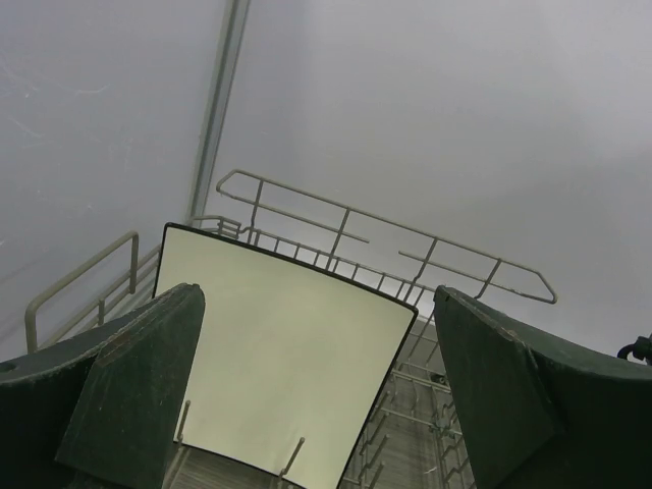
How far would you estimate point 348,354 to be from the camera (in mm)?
337

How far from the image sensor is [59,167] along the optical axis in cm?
39.1

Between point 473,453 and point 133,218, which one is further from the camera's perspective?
point 133,218

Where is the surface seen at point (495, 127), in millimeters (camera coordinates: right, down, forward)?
(279, -197, 658)

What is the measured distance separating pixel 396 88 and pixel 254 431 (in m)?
0.550

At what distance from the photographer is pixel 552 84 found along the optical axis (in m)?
0.618

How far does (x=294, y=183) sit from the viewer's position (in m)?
0.752

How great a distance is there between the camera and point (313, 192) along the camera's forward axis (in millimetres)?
754

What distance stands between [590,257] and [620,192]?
12.6 cm

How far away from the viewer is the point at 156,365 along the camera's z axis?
108 mm

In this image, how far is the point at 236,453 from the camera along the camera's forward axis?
14.92 inches

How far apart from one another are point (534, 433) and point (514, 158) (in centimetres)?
68.1

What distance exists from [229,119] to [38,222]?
15.90 inches

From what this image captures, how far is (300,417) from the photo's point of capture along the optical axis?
0.362m

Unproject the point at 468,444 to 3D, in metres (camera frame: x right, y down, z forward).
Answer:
(0.041, 0.058, 0.117)

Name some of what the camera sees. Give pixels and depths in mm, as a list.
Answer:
- cream plate (286, 357): 344 mm

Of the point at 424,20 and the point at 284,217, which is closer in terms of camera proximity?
the point at 424,20

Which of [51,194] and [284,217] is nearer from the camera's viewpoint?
[51,194]
